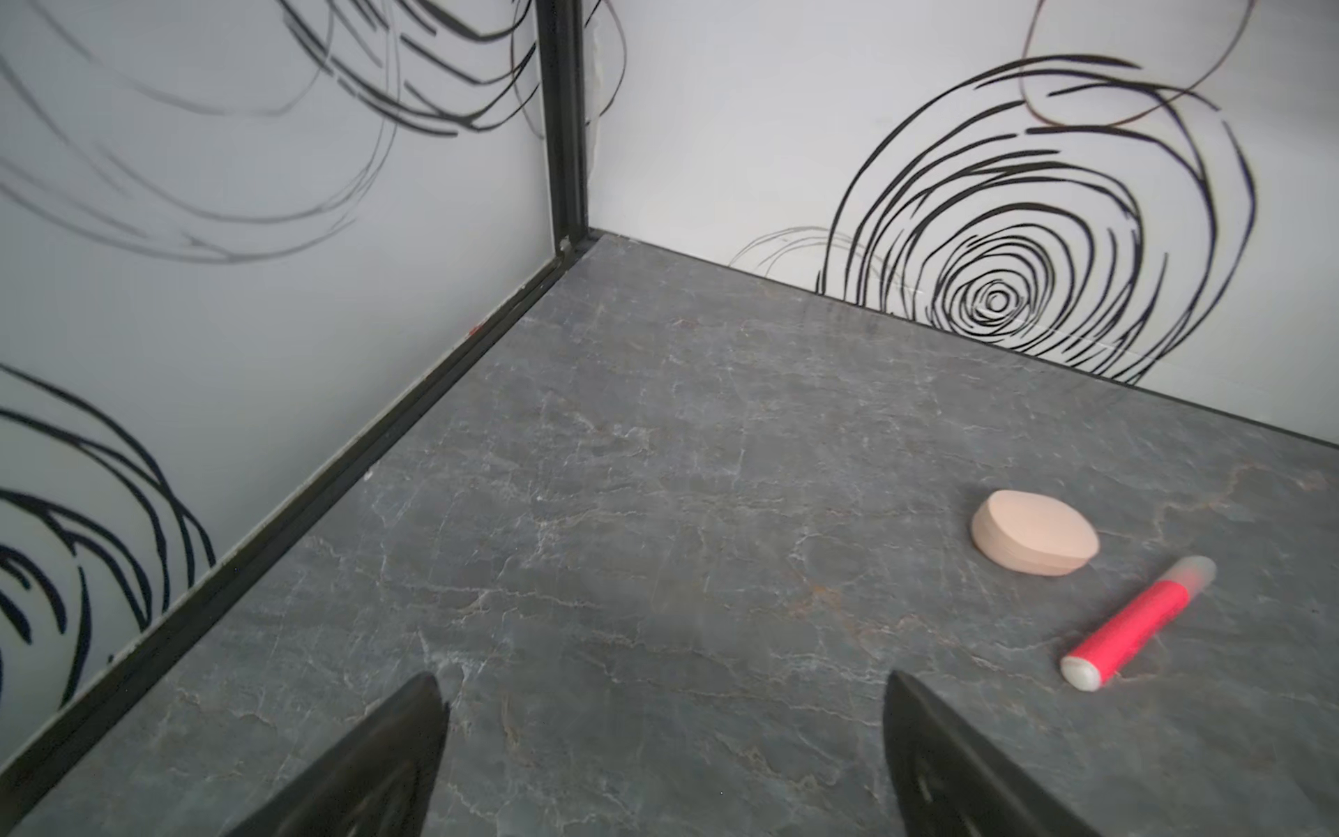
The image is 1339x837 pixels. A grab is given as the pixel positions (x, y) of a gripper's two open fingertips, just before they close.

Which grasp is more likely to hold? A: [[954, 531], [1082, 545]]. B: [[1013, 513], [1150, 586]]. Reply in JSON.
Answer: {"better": "A", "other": "finger_hits_object"}

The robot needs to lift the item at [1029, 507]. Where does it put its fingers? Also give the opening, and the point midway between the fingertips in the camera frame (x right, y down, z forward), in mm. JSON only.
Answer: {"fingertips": [[958, 501], [1087, 587]], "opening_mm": 74, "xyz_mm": [210, 66, 277]}

